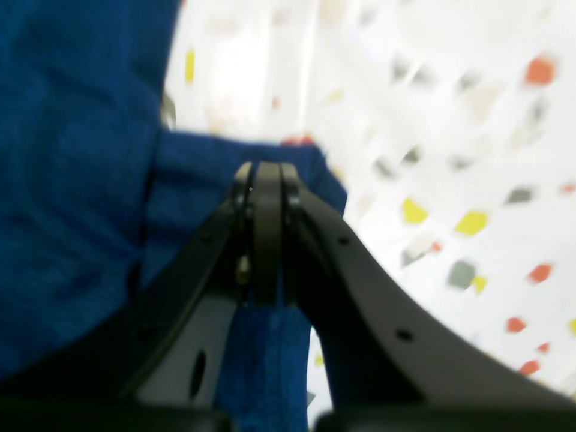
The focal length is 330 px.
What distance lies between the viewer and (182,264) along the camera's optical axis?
7.4 centimetres

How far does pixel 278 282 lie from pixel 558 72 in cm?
13.7

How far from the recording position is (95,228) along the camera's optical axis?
12.7 centimetres

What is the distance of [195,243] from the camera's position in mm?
81

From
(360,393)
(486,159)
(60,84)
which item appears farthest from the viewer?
(486,159)

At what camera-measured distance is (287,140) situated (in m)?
0.134

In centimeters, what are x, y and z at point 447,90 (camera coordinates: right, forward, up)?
(6.3, 13.2, 5.0)

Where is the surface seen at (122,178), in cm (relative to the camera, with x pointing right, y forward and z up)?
(-6.3, 12.2, 1.4)

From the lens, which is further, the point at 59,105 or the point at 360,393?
the point at 59,105

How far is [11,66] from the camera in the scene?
0.374 feet

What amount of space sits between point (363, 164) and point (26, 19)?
0.459ft

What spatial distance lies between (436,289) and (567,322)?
0.065m

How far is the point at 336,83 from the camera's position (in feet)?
0.428

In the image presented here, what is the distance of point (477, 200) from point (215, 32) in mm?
126

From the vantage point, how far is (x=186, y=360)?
0.062 m

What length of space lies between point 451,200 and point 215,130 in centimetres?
10.3

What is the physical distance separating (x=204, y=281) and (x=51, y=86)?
103 mm

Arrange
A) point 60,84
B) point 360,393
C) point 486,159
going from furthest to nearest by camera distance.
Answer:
point 486,159, point 60,84, point 360,393

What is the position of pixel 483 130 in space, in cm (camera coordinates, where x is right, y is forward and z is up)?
(7.9, 13.6, 3.5)

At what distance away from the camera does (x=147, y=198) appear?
12.7 centimetres

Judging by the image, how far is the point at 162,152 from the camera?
0.406 feet

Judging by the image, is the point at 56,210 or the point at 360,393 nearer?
the point at 360,393

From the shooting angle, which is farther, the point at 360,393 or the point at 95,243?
the point at 95,243
